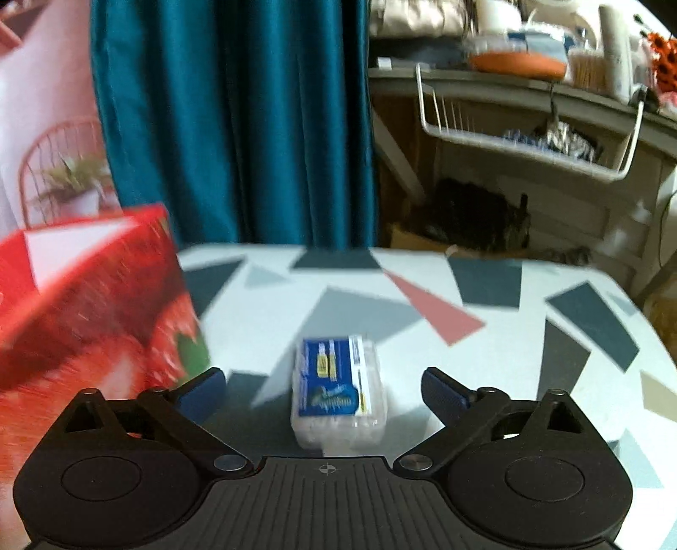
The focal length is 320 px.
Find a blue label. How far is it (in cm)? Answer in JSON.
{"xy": [339, 394], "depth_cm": 18.1}
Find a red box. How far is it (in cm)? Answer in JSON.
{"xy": [97, 296], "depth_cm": 12.5}
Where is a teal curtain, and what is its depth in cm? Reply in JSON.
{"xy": [233, 127], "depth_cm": 39.5}
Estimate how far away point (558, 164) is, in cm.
32.9
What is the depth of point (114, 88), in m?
0.317
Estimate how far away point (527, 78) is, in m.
0.291
